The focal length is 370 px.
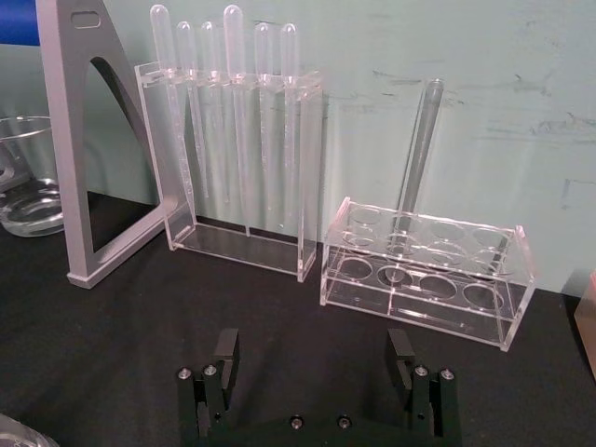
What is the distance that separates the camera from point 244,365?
0.27 m

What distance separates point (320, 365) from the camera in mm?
273

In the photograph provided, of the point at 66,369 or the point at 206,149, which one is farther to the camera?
the point at 206,149

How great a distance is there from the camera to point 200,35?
0.29 meters

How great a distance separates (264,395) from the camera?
25.2 centimetres

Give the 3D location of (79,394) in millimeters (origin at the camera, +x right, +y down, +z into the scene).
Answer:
(-149, 118, 251)

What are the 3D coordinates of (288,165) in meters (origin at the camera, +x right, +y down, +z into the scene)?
(-0.008, -0.060, 0.378)

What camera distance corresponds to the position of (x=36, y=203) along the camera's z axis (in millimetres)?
413

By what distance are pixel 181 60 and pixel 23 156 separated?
22.1 cm

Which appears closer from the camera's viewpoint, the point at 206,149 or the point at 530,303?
the point at 530,303

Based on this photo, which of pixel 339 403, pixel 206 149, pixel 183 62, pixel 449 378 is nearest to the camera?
pixel 449 378

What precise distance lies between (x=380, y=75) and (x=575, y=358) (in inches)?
10.67

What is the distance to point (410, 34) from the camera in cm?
28.3

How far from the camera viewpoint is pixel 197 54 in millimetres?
301

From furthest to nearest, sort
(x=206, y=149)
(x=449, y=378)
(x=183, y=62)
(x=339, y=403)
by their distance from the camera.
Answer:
(x=206, y=149) > (x=183, y=62) > (x=339, y=403) > (x=449, y=378)

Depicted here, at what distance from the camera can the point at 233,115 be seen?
0.38 metres

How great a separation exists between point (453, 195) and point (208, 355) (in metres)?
0.25

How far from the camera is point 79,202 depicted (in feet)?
1.04

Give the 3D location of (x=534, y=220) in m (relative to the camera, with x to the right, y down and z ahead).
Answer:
(0.208, -0.003, 0.318)

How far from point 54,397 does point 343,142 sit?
0.30 m

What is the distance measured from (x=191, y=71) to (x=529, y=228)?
32.4 centimetres

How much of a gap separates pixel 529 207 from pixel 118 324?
0.36 m

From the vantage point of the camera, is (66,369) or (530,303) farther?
(530,303)
